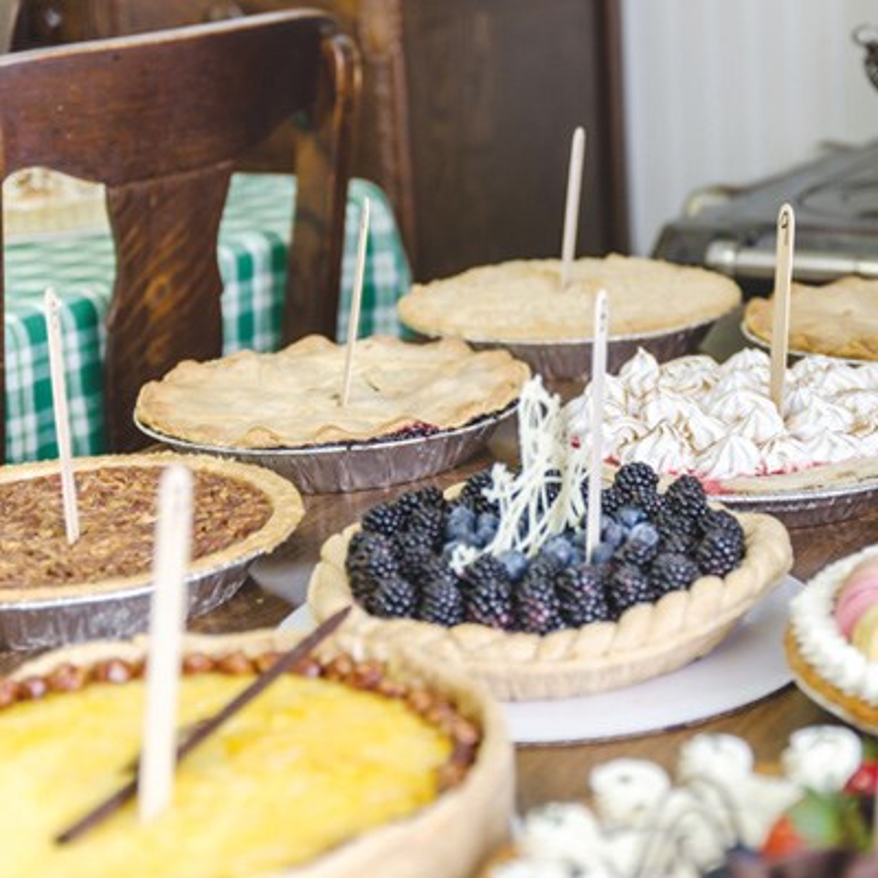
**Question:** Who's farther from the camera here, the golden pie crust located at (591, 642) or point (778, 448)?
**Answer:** point (778, 448)

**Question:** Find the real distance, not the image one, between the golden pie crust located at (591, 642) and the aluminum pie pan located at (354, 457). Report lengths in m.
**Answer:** 0.42m

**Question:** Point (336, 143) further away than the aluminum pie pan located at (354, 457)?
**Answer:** yep

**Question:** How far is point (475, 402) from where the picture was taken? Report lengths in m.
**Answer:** 1.95m

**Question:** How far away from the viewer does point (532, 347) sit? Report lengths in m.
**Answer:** 2.19m

